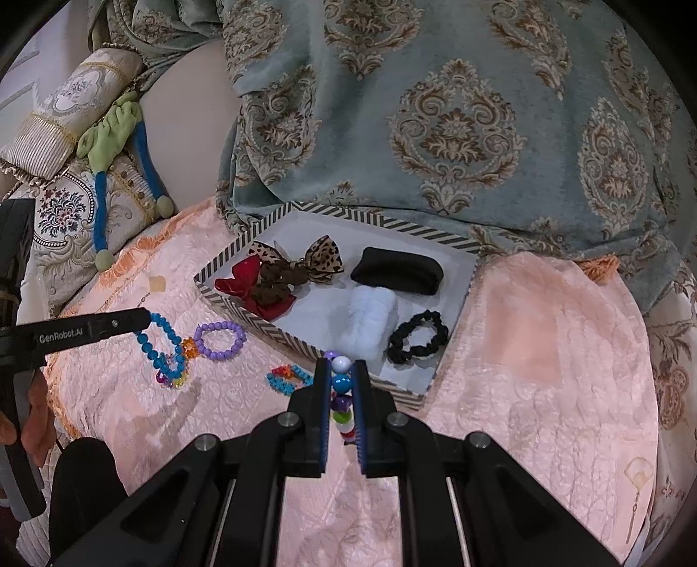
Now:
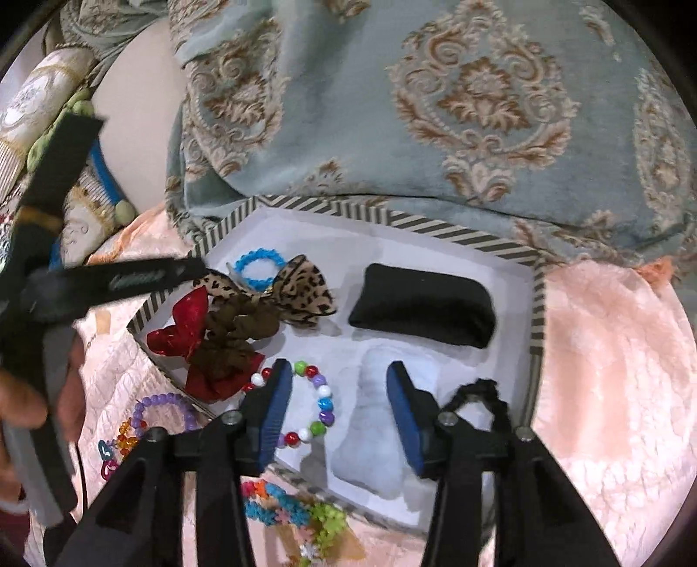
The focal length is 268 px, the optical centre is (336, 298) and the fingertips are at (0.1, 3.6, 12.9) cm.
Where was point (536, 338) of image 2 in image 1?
[467, 289]
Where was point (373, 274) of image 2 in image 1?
[368, 253]
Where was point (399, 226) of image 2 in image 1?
[388, 227]
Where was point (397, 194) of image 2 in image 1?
[389, 206]
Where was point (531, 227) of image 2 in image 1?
[483, 230]
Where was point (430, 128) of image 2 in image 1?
[414, 161]
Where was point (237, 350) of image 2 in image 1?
[280, 288]
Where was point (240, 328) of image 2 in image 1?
[283, 276]
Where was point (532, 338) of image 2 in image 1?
[466, 289]
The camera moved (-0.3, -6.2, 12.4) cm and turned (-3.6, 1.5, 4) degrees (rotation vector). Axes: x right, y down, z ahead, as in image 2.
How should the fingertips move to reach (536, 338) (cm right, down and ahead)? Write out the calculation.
In image 1: (467, 289)
Lens distortion: too large to triangulate
Depth by eye ≈ 14.2 cm
Right of the camera ≈ 13.5 cm
Down from the camera ≈ 2.7 cm
Offset = (right, down, depth) − fingertips = (13.5, 2.7, 14.2) − (0.1, 3.6, 12.9) = (13.4, -0.9, 1.3) cm
Is that point where the fingertips would close? no
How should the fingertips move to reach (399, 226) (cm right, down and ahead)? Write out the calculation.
In image 1: (388, 227)
Lens distortion: small
With the camera's turn undone = (388, 227) rotated by (3.6, -1.5, -4) degrees = (376, 206)
Shift in x = 376 − 399 = -23 px
Pixels from centre = 376 − 336 = 40 px
Depth = (focal length × move right − pixels from centre × move ahead) ÷ shift = (268 × (-0.3) − 40 × 12.4) ÷ (-23) = (-80.4 − 496) ÷ (-23) = -576.4 ÷ (-23) = 25.1 cm
Right of the camera ≈ 6.2 cm
Down from the camera ≈ -7.0 cm
Offset = (right, down, depth) − fingertips = (6.2, -7.0, 25.1) − (0.1, 3.6, 12.9) = (6.1, -10.6, 12.2) cm
Is that point where the fingertips would close? no
